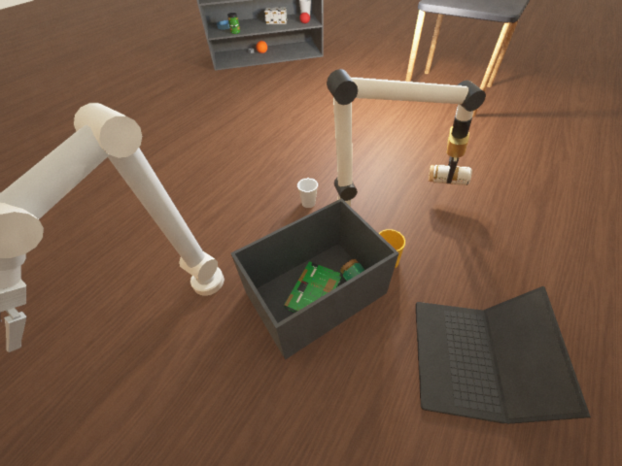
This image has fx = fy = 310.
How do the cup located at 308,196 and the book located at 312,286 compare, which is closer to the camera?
the book
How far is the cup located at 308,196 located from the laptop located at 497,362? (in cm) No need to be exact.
80 centimeters
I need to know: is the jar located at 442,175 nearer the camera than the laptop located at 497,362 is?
no
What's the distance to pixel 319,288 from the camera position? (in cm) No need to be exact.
101 centimeters
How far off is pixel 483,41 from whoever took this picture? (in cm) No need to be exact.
232 centimeters
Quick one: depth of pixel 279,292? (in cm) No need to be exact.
103 centimeters
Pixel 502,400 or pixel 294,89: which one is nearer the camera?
pixel 502,400
